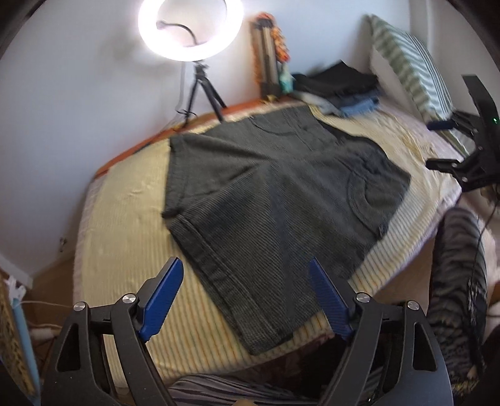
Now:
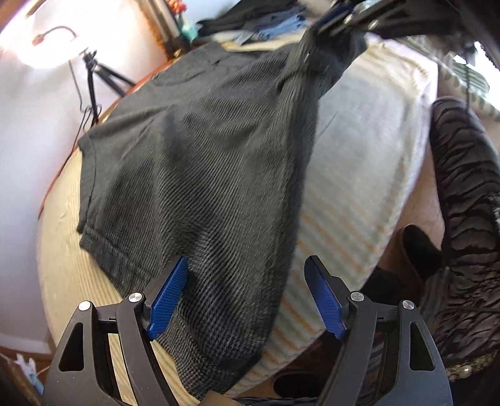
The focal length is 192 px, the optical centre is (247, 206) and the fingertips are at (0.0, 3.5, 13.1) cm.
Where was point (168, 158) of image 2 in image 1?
[267, 202]
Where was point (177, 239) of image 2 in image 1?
[258, 256]
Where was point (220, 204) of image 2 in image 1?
[293, 246]
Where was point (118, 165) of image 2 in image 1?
[224, 186]
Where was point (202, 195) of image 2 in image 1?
[283, 235]
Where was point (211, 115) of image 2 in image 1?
[302, 182]
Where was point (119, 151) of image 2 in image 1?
[216, 170]
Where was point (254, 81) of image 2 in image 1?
[335, 170]
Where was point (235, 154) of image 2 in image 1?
[309, 218]
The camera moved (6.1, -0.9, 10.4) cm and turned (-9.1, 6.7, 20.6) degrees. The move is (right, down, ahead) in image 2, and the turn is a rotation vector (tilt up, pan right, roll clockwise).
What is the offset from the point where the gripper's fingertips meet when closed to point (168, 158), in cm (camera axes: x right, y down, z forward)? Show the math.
Match in image 1: (267, 202)
Lens distortion: too large to triangulate
Estimated depth ≈ 16.2 cm
Right of the camera ≈ -7.3 cm
Down from the camera ≈ -4.4 cm
From the fingertips = (right, down, depth) - fingertips = (-7.3, -4.4, 16.2) - (0.0, 3.5, 13.1) = (-7.3, -7.9, 3.1) cm
Between the fingers? no
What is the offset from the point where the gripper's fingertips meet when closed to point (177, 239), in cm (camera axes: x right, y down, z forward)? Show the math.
Match in image 1: (258, 256)
Lens distortion: too large to triangulate
Estimated depth ≈ 12.7 cm
Right of the camera ≈ -5.0 cm
Down from the camera ≈ 2.3 cm
From the fingertips = (right, down, depth) - fingertips = (-5.0, 2.3, 12.7) - (0.0, 3.5, 13.1) = (-5.0, -1.2, -0.4) cm
Between the fingers? maybe
